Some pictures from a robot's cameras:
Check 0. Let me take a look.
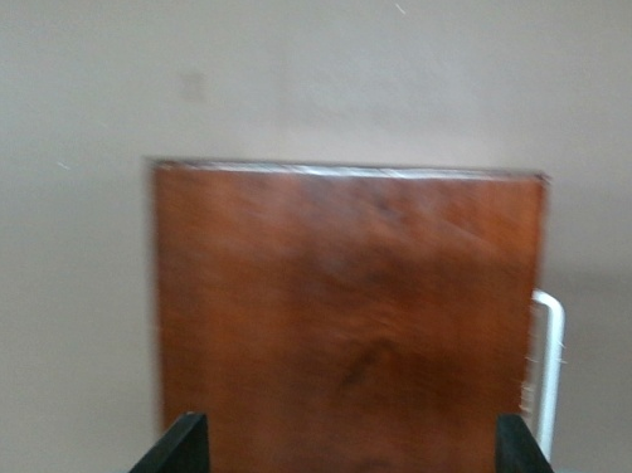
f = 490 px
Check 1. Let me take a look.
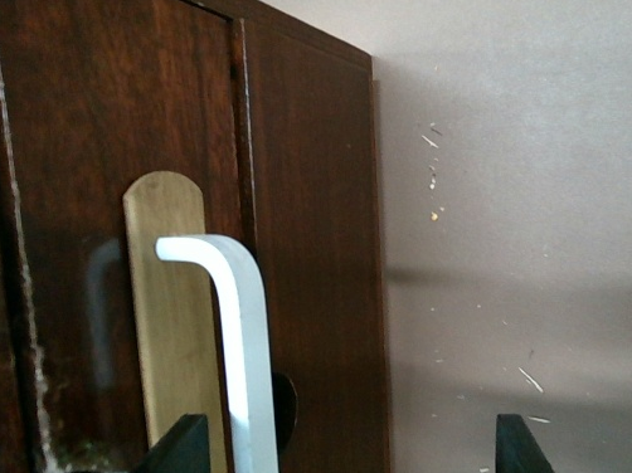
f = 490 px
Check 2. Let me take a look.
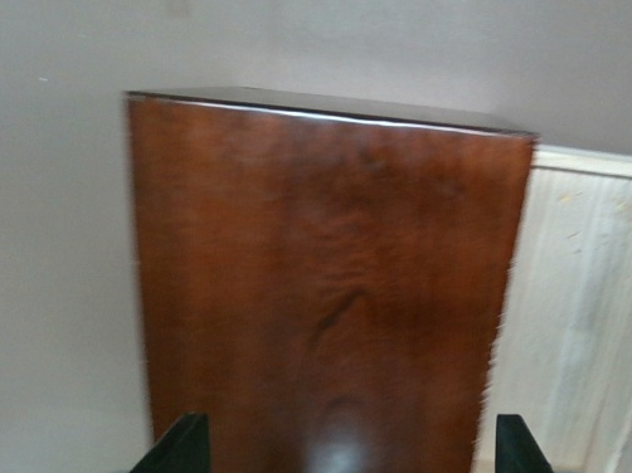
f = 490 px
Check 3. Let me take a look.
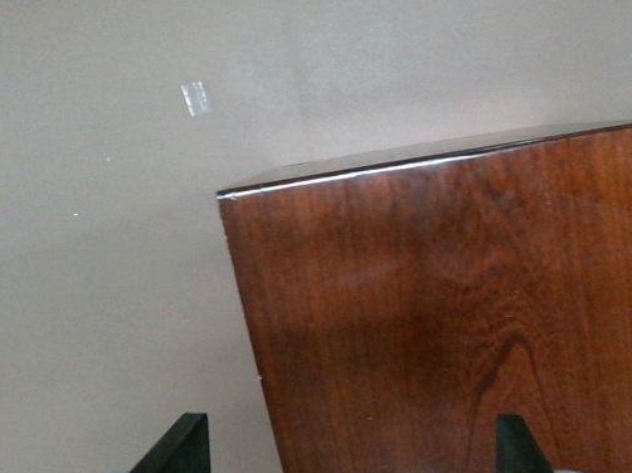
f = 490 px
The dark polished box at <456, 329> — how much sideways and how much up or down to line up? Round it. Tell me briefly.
Correction is 5 cm to the right and 0 cm up.

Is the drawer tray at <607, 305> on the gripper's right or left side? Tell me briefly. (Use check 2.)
Going by the photo, right.

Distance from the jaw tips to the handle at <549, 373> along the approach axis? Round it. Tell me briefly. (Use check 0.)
Looks like 25 cm.

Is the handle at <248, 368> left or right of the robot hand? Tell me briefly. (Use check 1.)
Left, judging by the image.

